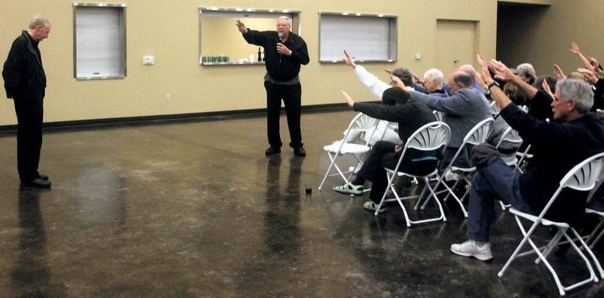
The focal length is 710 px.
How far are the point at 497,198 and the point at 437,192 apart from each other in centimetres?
167

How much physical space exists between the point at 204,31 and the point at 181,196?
21.9 feet

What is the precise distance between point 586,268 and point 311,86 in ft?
31.8

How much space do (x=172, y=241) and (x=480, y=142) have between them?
2.47 metres

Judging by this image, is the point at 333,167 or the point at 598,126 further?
the point at 333,167

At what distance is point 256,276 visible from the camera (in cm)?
402

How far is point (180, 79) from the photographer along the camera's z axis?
1191cm

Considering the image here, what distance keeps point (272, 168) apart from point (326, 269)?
130 inches

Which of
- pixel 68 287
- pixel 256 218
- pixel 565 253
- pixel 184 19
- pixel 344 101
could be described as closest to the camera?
pixel 68 287

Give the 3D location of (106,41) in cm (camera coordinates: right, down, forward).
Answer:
(-308, -170, 1112)

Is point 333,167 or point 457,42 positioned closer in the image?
point 333,167

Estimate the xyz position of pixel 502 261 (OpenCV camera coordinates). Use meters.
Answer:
(1.25, 0.70, 4.39)

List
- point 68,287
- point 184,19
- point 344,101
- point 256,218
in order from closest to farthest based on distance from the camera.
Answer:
point 68,287
point 256,218
point 184,19
point 344,101

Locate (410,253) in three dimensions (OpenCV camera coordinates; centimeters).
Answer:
(69, 67, 450)

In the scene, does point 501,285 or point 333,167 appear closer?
point 501,285

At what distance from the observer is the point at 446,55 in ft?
53.0

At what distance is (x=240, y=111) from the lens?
12.7 m

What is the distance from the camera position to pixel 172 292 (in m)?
3.75

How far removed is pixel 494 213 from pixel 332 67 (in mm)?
8705

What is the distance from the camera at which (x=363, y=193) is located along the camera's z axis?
618cm

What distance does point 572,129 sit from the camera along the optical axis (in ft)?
12.3

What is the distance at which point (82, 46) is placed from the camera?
10.9m

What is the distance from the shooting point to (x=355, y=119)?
6.60 metres
